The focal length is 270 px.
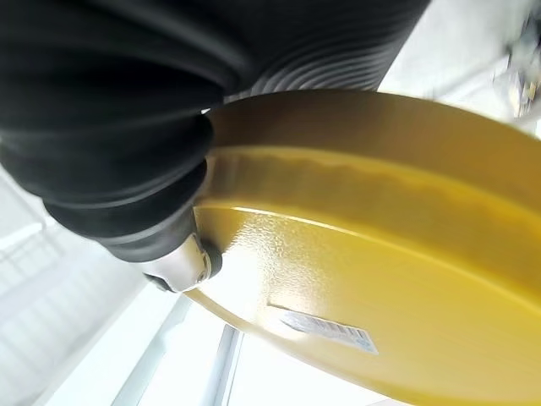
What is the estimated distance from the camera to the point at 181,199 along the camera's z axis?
6.5 centimetres

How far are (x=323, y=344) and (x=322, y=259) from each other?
104 mm

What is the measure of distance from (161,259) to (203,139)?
0.128 ft

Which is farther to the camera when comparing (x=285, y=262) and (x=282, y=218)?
(x=285, y=262)

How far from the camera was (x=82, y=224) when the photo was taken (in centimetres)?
6.1

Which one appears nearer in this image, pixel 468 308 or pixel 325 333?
pixel 468 308

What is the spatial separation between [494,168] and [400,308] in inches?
2.16

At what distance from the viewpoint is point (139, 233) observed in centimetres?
6.5

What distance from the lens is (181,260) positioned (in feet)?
0.283

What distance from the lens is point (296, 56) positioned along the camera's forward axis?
97 millimetres

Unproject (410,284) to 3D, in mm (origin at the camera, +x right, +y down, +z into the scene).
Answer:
(43, 19, 76)

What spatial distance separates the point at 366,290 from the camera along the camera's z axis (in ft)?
0.297

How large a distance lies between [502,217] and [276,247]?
0.059 metres

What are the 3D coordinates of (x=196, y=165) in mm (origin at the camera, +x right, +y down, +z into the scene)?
(-16, -13, 68)

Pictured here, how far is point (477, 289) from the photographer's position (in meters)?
0.063

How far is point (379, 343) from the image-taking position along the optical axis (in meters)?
0.125

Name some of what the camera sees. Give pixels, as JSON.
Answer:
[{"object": "plate", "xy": [380, 279]}]

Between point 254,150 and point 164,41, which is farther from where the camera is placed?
point 254,150
